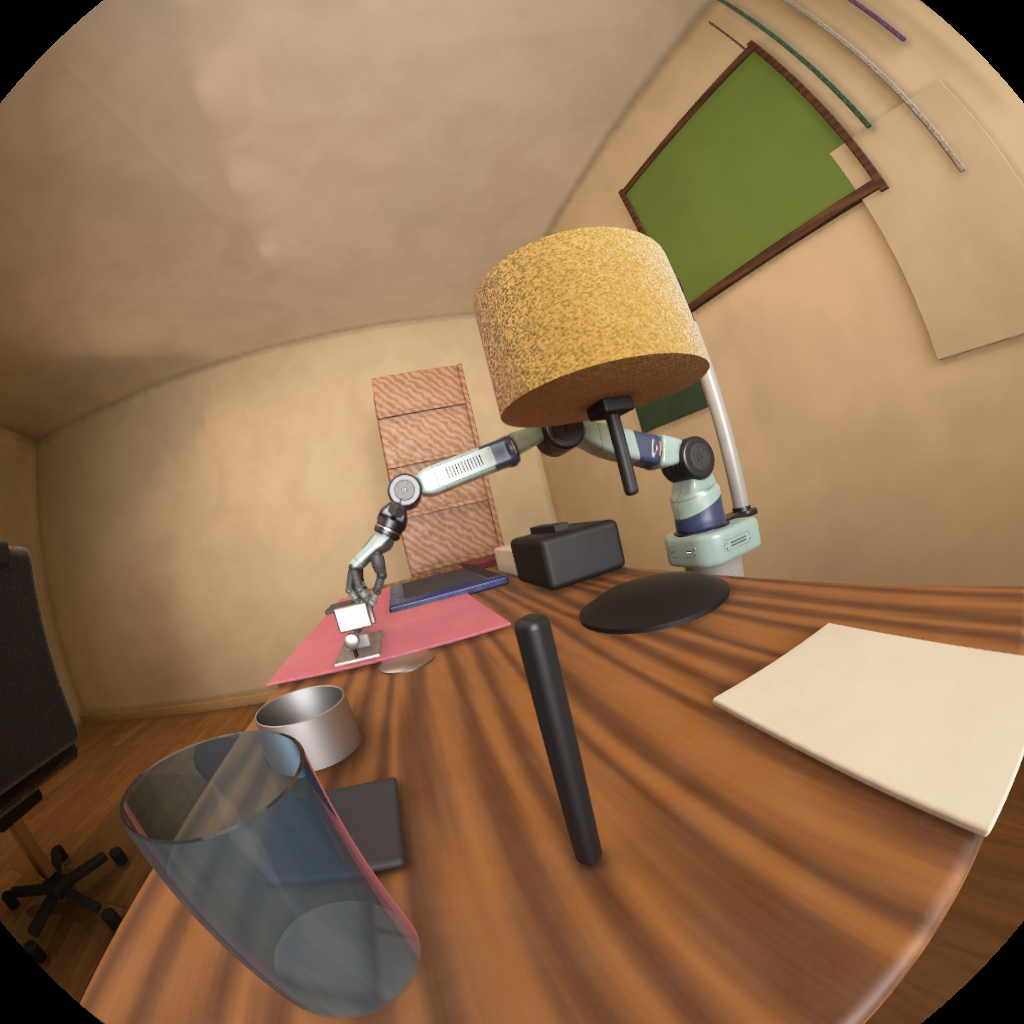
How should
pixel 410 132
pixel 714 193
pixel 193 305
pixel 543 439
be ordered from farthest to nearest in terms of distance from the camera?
pixel 193 305 → pixel 410 132 → pixel 714 193 → pixel 543 439

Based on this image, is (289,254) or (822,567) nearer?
(822,567)

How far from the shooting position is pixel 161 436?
2.233m

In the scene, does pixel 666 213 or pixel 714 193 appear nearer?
pixel 714 193

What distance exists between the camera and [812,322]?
0.881 metres

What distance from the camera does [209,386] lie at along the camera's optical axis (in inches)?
93.83

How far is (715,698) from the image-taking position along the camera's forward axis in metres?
0.282

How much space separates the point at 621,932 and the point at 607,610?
0.489 metres

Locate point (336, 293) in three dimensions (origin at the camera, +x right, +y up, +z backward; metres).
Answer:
(-1.194, 1.486, -2.221)

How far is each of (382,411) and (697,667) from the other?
1996 mm

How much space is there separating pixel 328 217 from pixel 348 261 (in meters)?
0.431

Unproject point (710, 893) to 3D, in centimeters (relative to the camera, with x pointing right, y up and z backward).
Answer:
(9.7, -18.6, -11.0)

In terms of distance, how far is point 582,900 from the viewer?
0.131 metres

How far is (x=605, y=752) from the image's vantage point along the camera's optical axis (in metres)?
0.269

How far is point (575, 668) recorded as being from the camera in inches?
17.85

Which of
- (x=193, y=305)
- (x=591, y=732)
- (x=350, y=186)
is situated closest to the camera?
(x=591, y=732)

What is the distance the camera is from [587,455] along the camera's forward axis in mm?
2461

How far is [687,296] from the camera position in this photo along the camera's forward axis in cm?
132.9

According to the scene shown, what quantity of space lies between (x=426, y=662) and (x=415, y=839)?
393 millimetres

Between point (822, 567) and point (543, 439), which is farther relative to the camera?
point (822, 567)

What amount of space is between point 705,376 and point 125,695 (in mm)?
4415

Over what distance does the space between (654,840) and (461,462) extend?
2.469 feet

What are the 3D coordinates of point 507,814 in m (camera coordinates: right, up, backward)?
(-0.003, -0.210, -0.219)
